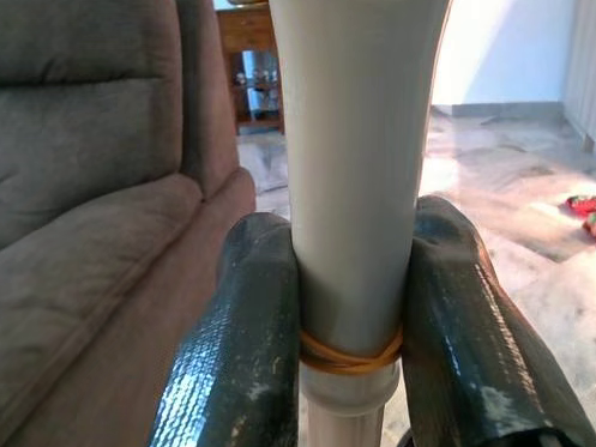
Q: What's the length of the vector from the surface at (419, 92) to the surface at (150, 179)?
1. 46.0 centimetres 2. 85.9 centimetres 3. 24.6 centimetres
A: 2.
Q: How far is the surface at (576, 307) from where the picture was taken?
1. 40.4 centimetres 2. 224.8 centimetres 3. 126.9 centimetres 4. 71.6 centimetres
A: 3.
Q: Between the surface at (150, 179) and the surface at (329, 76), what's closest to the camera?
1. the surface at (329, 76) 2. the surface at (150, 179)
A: 1.
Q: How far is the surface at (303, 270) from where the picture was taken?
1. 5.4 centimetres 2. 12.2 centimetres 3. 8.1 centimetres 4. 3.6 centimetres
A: 3.
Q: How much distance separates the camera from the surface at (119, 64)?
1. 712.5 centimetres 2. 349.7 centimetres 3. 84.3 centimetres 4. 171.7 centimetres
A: 3.
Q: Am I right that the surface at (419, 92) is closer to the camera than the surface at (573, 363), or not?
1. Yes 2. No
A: 1.
